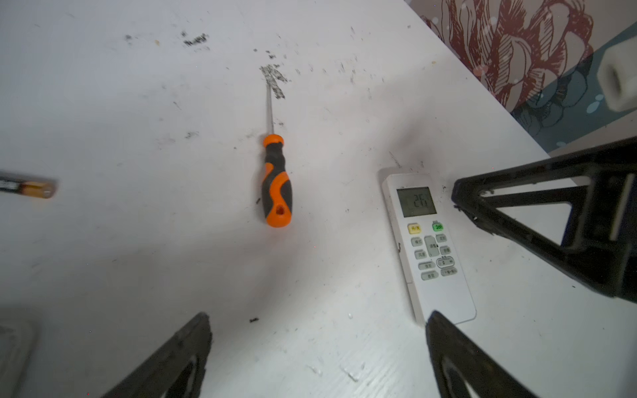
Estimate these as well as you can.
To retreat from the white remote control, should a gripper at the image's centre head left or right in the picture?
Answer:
left
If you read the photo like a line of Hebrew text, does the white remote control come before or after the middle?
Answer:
before
